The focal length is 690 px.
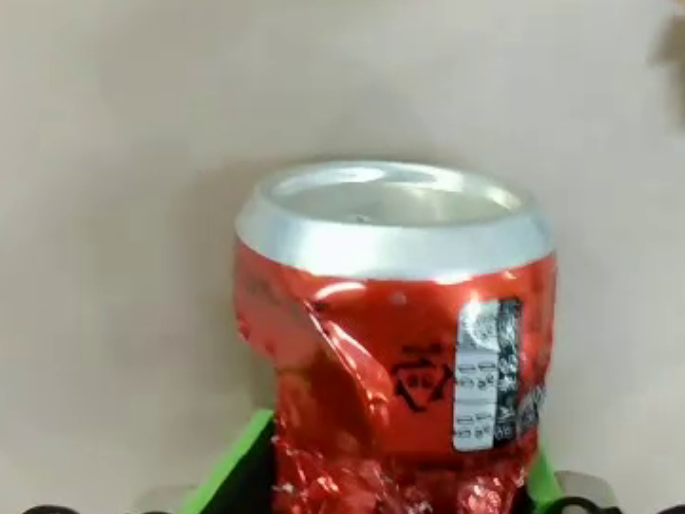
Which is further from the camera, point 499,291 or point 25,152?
point 25,152

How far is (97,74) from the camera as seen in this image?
12.5 centimetres

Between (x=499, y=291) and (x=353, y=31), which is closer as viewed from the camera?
(x=499, y=291)

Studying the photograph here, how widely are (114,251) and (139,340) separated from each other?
0.067 ft

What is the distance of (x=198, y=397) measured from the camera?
0.15 m

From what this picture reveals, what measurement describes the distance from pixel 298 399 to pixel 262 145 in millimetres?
50

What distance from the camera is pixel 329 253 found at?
0.10 m

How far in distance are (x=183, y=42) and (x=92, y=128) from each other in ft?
0.08

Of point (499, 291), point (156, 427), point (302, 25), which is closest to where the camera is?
point (499, 291)

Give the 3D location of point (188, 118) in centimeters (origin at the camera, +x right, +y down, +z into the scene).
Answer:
(-3.0, -2.7, 12.8)

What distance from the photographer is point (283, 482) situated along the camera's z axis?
0.12 meters

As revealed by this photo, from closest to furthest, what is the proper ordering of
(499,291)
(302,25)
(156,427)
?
(499,291), (302,25), (156,427)

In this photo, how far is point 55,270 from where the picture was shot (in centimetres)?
13.6

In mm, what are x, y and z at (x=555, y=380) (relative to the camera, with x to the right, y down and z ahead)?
(49, 29, 152)

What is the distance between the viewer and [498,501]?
4.40 inches

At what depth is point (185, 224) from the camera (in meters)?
0.14

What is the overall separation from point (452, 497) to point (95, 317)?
82 millimetres

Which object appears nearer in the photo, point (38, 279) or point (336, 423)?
point (336, 423)

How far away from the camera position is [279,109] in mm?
129

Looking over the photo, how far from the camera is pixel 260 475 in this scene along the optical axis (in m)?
0.13

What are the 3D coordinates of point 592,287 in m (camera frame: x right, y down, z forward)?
(0.056, 0.007, 0.146)

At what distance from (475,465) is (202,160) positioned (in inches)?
3.00

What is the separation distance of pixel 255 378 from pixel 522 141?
0.247 feet
